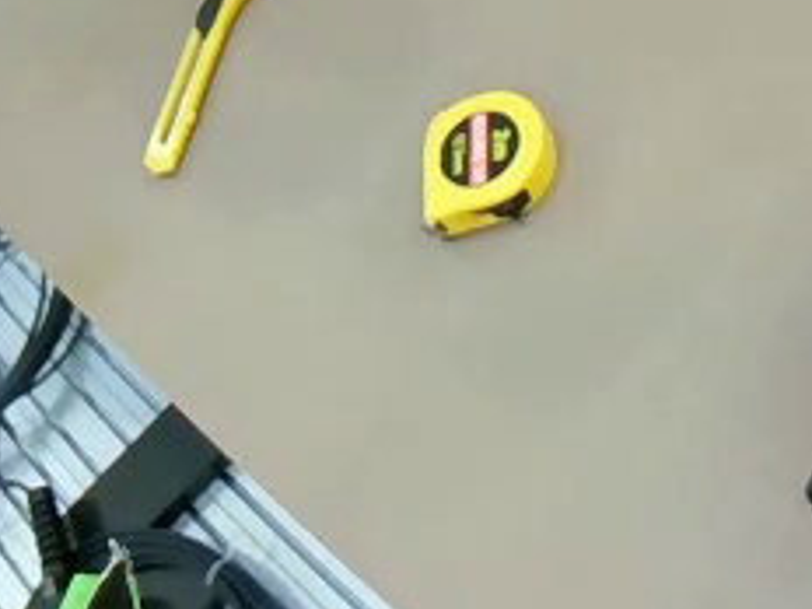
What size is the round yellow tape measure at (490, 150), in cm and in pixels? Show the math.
Physical size ≈ 6.1 cm
Edges: (490, 92), (490, 225)
Size in pixels = 225 - 92 = 133 px
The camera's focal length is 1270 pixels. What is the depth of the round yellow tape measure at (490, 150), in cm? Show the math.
Depth = focal length · physical size / size in pixels = 1270 · 6.1 / 133 = 58.2 cm
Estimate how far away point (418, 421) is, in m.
0.526
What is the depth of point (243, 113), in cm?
66.8
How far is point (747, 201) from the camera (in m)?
0.502
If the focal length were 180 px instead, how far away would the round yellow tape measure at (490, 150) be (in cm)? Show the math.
Depth = focal length · physical size / size in pixels = 180 · 6.1 / 133 = 8.3 cm
